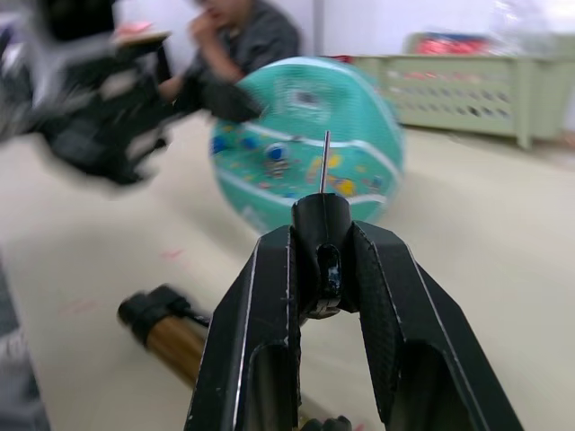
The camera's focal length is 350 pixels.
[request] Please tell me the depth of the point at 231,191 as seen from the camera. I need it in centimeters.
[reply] 31.1 centimeters
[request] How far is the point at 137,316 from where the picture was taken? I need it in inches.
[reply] 10.0 inches
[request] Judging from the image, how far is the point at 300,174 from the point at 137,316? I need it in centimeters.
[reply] 16.0 centimeters
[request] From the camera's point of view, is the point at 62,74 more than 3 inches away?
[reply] yes
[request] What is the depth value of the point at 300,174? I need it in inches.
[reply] 11.0 inches
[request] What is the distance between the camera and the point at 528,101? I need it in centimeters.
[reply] 44.9 centimeters
